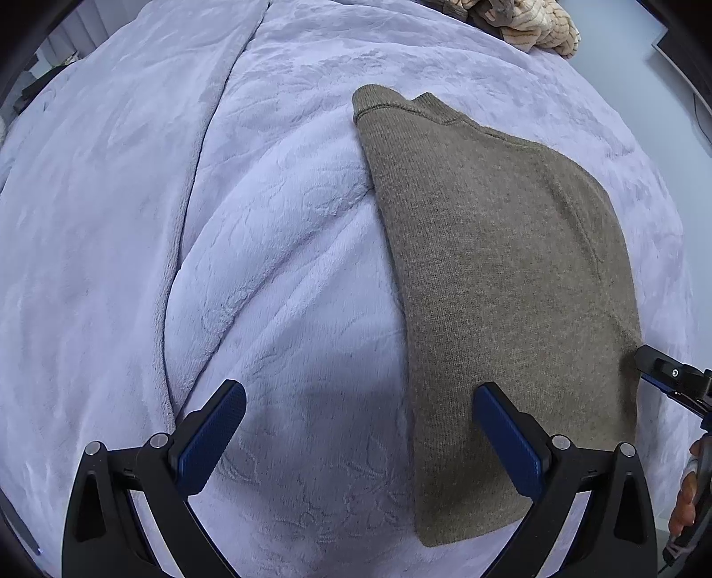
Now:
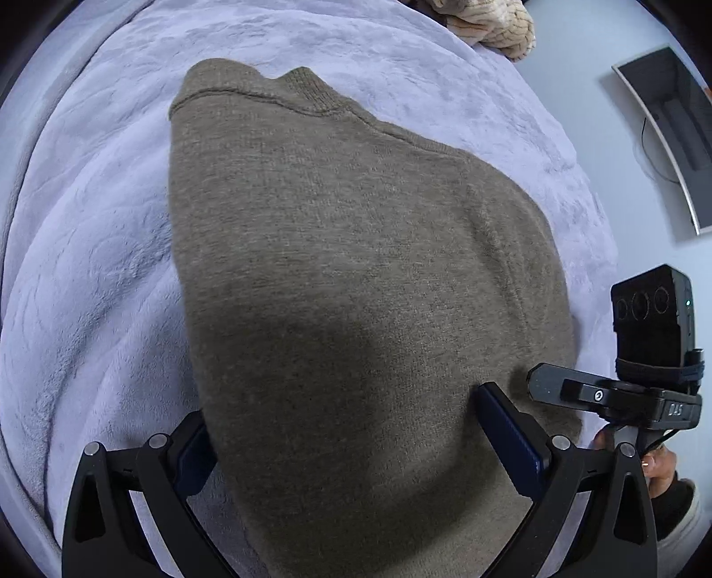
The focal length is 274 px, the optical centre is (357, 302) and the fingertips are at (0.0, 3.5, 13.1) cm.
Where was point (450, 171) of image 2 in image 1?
[532, 157]
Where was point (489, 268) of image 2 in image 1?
[565, 217]
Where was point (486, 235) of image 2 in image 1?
[560, 196]
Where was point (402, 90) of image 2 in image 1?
[487, 102]
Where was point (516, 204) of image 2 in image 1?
[579, 178]
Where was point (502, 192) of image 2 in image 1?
[568, 170]
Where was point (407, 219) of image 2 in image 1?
[510, 184]
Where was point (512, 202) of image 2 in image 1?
[576, 176]
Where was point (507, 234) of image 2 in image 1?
[574, 196]
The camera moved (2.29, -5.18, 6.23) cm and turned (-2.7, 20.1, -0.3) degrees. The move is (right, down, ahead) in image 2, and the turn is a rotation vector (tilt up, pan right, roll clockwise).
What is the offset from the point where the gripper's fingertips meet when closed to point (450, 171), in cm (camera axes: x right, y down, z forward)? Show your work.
Match in image 1: (532, 157)
Lens distortion: too large to triangulate
Estimated depth ≈ 13.8 cm
Right of the camera ≈ 5.3 cm
Down from the camera ≈ -7.5 cm
Offset = (right, down, depth) − fingertips = (5.3, -7.5, 13.8) − (0.0, 3.5, 13.1) = (5.3, -11.0, 0.7) cm
Would closing now pinch that exact spot? no
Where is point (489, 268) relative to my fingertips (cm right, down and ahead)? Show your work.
Match in image 1: (565, 217)
Lens distortion: too large to triangulate
Estimated depth ≈ 13.3 cm
Right of the camera ≈ 7.0 cm
Down from the camera ≈ -1.8 cm
Offset = (right, down, depth) − fingertips = (7.0, -1.8, 13.3) − (0.0, 3.5, 13.1) = (7.0, -5.3, 0.2) cm
Would closing now pinch that exact spot? no
